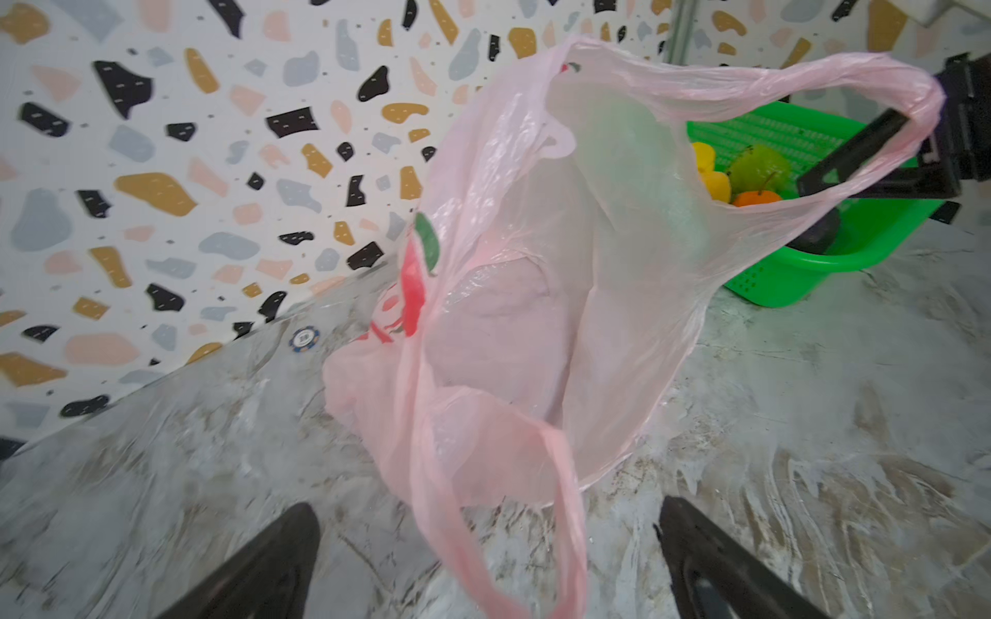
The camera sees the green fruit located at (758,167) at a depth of 18 in.
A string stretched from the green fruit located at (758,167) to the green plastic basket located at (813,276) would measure 8 in.
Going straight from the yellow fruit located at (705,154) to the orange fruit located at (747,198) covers 3 in.
